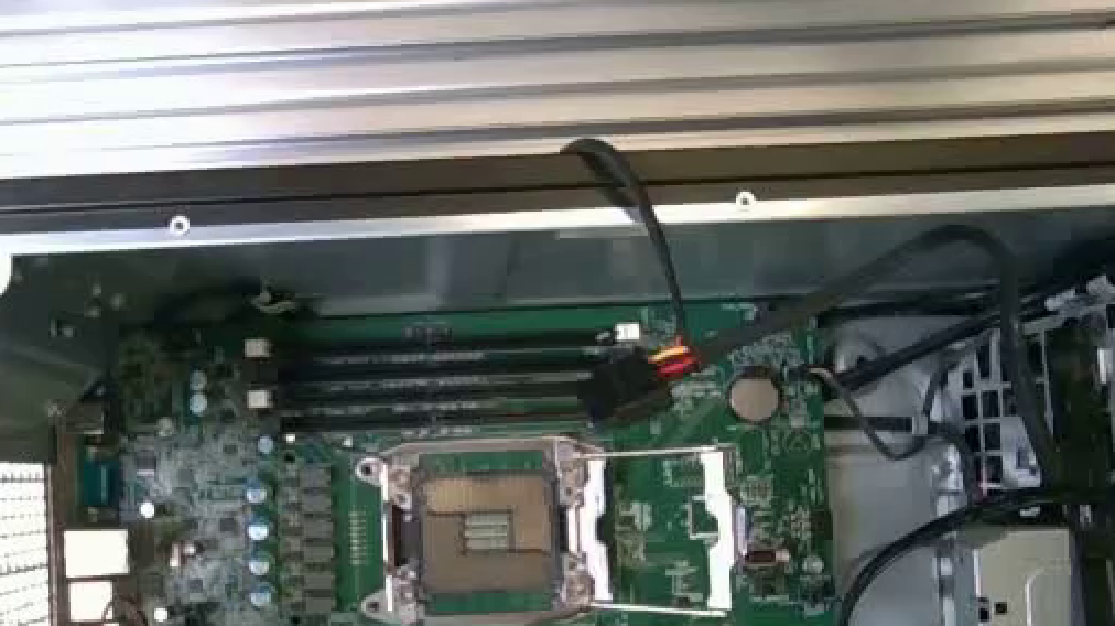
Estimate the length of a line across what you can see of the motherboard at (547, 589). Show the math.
Real span ≈ 28.6 cm
Opposite edges: (139, 607), (830, 578)
Span in pixels = sqrt((830 - 139)^2 + (607 - 578)^2) = 692 px
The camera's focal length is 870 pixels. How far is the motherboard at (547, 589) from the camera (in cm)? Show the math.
Distance = focal length * real span / span in pixels = 870 * 28.6 / 692 = 36.0 cm
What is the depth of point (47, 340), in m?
0.27
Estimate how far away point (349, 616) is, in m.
0.36
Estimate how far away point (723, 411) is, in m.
0.36
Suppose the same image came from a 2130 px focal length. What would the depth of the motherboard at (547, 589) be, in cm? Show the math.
Distance = focal length * real span / span in pixels = 2130 * 28.6 / 692 = 88.0 cm
